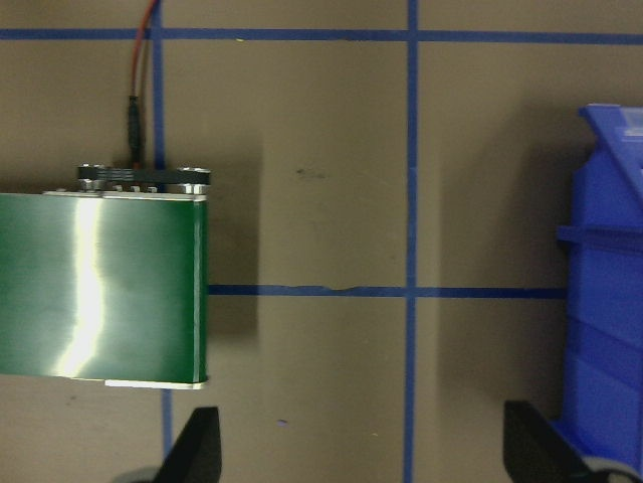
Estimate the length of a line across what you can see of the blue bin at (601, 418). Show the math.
Physical size ≈ 29.7 cm
Edge pixels: (599, 105), (599, 455)
Apparent size = 455 − 105 = 350 px
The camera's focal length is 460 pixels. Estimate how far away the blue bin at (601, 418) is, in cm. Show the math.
Distance = focal length × physical size ÷ apparent size = 460 × 29.7 ÷ 350 = 39.0 cm
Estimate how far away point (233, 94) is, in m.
0.45
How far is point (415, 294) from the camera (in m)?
0.46
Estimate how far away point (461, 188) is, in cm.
44.9
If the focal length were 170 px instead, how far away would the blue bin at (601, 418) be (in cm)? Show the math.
Distance = focal length × physical size ÷ apparent size = 170 × 29.7 ÷ 350 = 14.4 cm
